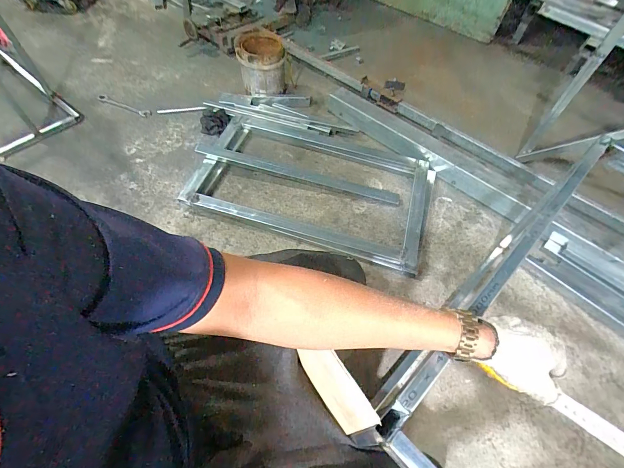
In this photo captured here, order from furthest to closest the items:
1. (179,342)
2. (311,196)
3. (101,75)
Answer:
(101,75) > (311,196) > (179,342)

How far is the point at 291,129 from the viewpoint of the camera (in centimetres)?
108.4

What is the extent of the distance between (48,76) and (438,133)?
1418 millimetres

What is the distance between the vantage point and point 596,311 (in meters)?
0.79

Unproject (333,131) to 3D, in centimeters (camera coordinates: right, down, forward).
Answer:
(7.4, -35.3, 112.5)

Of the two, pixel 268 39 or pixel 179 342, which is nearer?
pixel 179 342

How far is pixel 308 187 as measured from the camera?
99.2cm

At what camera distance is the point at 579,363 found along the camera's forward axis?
0.74 m

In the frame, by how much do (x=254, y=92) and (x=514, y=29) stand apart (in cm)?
106.5

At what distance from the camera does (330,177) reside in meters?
1.01

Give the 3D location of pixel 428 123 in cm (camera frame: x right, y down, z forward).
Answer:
(37.1, -35.2, 103.3)

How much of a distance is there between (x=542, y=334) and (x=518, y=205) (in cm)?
64.5

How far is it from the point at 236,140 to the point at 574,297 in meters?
1.06

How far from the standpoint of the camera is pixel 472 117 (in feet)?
3.77

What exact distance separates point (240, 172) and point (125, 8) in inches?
55.79

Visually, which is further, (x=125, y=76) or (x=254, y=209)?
(x=125, y=76)

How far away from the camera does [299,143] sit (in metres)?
1.08

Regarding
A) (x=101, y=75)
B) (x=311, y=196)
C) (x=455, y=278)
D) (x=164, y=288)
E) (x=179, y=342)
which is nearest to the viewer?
(x=164, y=288)

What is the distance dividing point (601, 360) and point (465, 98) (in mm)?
902

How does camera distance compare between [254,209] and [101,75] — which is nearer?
[254,209]

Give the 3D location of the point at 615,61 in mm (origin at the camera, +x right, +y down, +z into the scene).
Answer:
(757, -432, 804)

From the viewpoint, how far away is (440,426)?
2.199 ft

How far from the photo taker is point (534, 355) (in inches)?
13.93
